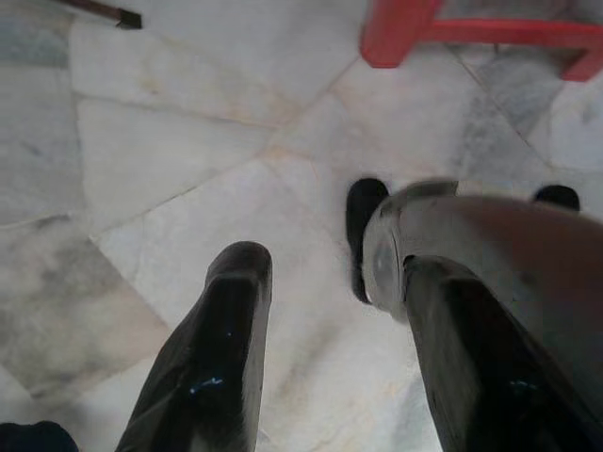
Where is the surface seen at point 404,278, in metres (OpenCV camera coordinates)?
(0.027, 0.014, 0.106)

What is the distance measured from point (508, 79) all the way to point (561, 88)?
0.080m

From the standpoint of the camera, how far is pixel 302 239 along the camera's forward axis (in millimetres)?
629

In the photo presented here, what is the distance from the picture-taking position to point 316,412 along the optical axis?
66.3 cm

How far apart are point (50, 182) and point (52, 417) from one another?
17.11 inches

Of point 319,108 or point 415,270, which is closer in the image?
point 415,270

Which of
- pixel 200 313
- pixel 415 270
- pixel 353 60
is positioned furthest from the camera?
pixel 353 60

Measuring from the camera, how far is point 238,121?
61.3 centimetres

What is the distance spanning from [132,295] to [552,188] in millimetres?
707

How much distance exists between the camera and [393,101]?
59.5cm

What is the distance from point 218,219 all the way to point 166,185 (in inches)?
4.03

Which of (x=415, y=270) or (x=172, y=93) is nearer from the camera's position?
(x=415, y=270)

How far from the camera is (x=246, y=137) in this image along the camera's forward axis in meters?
0.616

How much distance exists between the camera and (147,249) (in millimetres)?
650

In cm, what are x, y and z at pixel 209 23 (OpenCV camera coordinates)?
(-14.9, -31.8, 59.9)

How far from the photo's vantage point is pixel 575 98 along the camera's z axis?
58.2cm

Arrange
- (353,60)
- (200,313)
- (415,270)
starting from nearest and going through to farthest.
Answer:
(200,313)
(415,270)
(353,60)

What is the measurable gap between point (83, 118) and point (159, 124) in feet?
0.429

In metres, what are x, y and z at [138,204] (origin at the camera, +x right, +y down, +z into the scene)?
(-0.277, -0.036, 0.642)

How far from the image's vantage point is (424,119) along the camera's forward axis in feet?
1.958

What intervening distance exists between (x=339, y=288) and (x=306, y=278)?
5.7 cm

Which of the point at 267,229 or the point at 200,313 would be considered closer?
the point at 200,313

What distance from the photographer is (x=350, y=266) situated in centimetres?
63.0
